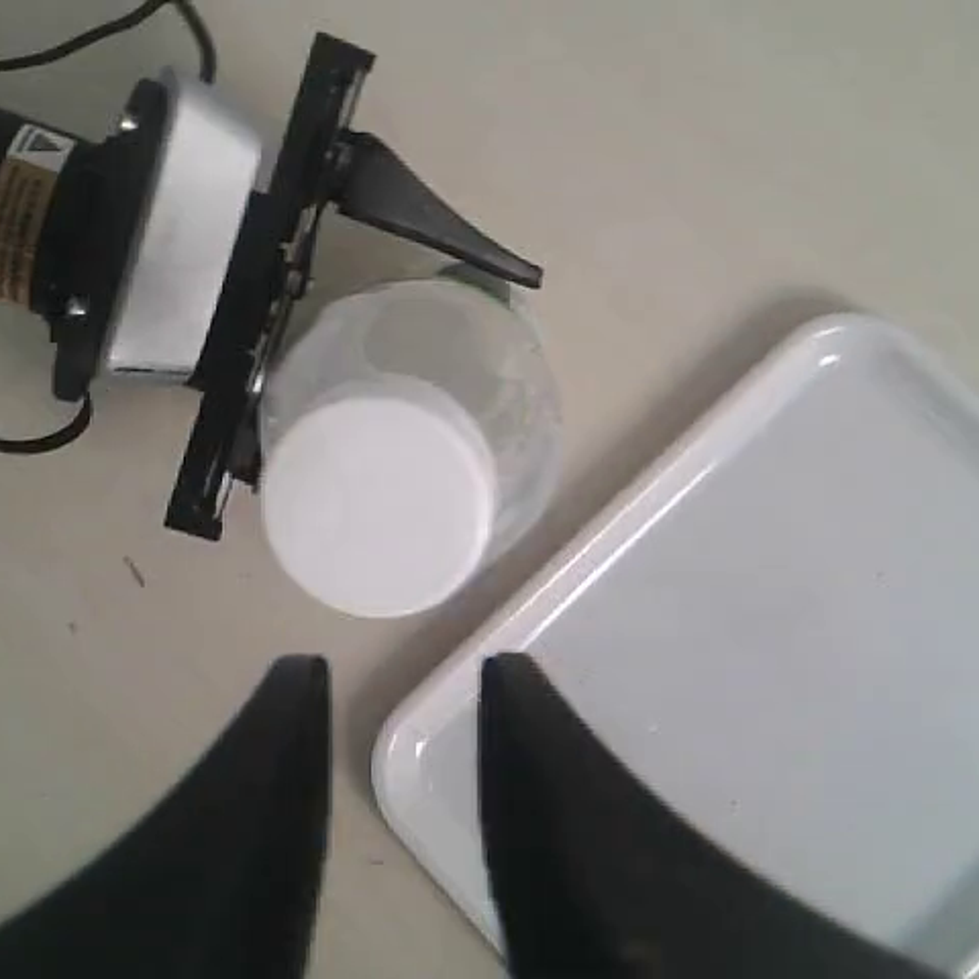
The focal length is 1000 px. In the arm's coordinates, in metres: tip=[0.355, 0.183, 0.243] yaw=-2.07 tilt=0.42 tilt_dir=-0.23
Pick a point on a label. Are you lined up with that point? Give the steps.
Label: pixel (35, 162)
Where the gripper would land: (468, 575)
Gap right in the image: about -0.127 m
Gap up in the image: about 0.124 m
Image right, in the arm's axes = (cos(yaw), sin(yaw)) = (cos(-2.07), sin(-2.07)) = (-0.479, -0.878)
Image up, in the arm's axes = (-sin(yaw), cos(yaw)) = (0.878, -0.479)
Move = gap right * image right + gap up * image up = -0.127 * (-0.479, -0.878) + 0.124 * (0.878, -0.479) = (0.170, 0.052) m
Target = tip + move = (0.355, 0.183) + (0.170, 0.052) = (0.525, 0.235) m
Length of the move = sqrt(0.170^2 + 0.052^2) = 0.178 m
Lined up (within 0.02 m)? 0.178 >= 0.02, so no
